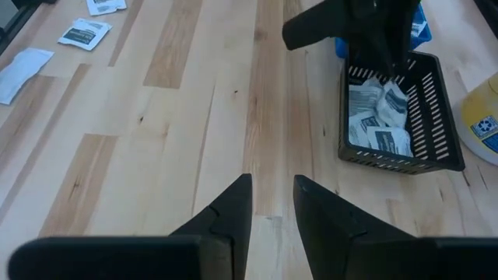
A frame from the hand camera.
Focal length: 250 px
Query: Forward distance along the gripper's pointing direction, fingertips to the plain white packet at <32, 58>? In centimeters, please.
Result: 23.5 centimeters forward.
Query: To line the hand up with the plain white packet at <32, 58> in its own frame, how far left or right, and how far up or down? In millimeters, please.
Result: Shift 285 millimeters left and 43 millimeters up.
